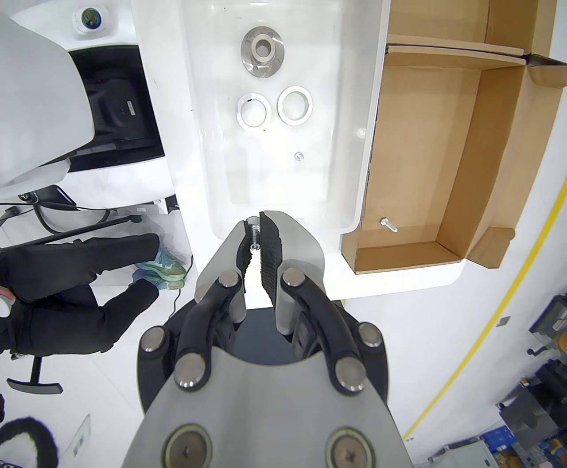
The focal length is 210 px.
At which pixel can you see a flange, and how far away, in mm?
[263,50], 252 mm

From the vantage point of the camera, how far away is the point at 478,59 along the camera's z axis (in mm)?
233

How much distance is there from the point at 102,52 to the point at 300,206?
639 mm

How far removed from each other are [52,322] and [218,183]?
0.901 metres

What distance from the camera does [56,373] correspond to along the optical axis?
1.772 m

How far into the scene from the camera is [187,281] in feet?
4.322

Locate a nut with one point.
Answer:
[298, 155]

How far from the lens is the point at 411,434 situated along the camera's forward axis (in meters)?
2.999

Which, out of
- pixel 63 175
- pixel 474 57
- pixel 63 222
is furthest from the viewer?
pixel 63 222

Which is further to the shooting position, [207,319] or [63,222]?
[63,222]

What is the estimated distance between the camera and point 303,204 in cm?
37.0

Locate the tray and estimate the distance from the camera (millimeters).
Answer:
(275, 185), 352 millimeters

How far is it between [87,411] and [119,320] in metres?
2.372

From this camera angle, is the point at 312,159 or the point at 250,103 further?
the point at 312,159

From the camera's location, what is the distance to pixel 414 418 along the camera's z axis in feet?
8.761

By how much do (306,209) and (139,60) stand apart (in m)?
0.627

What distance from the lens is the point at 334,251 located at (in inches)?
16.54

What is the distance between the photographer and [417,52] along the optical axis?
0.723ft

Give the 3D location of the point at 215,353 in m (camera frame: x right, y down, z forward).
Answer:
(-0.017, 0.038, 0.064)

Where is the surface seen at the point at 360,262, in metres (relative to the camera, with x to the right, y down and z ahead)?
(0.163, 0.062, 0.381)

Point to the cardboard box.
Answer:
(425, 146)
